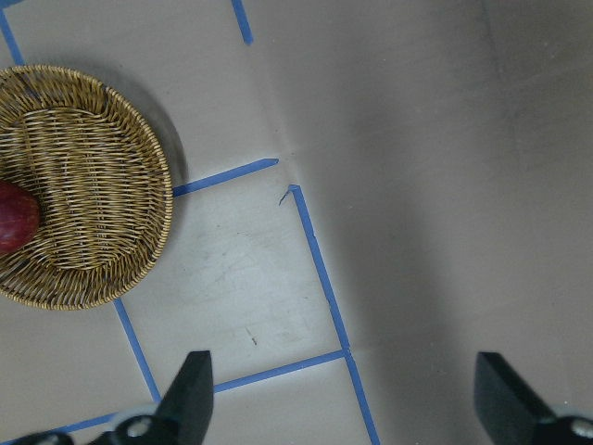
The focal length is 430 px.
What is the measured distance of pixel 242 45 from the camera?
0.442 meters

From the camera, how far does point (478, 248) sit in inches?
18.94

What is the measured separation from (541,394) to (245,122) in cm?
46.8

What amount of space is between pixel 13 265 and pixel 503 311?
55.3 centimetres

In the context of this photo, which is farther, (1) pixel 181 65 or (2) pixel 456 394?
(2) pixel 456 394

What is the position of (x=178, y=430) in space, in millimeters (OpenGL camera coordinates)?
(-30, -49, -102)

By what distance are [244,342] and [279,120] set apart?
0.845 ft

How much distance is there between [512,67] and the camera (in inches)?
17.35

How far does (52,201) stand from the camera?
0.474m

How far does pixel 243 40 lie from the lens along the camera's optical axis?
1.445 ft

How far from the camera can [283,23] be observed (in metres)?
0.436

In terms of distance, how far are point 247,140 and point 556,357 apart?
0.435 m

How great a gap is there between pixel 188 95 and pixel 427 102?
249 mm

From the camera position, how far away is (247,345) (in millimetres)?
510

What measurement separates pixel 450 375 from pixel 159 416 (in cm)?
47.7

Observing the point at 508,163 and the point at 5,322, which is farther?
the point at 5,322

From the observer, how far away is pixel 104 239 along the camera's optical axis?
0.480m

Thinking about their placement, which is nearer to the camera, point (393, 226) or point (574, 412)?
point (393, 226)

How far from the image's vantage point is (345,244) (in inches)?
19.01

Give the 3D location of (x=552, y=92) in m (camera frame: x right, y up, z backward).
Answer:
(0.256, 0.134, -0.445)

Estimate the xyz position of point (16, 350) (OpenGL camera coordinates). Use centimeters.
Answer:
(-34.7, -15.5, -51.8)
